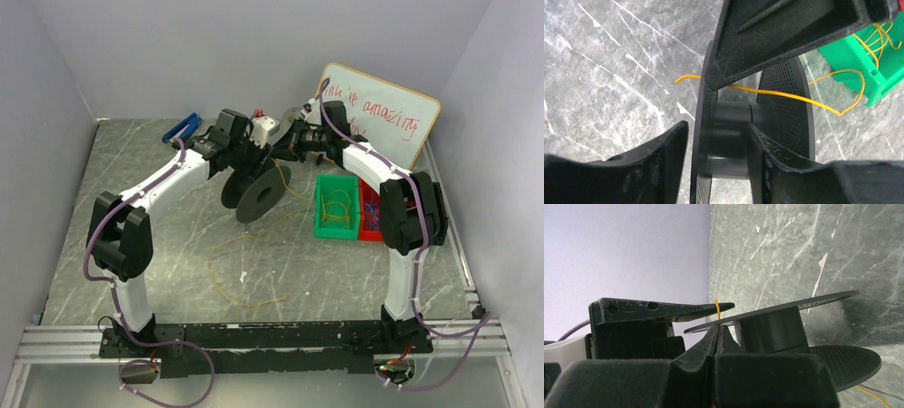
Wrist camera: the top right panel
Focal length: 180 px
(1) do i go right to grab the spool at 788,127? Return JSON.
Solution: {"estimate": true}
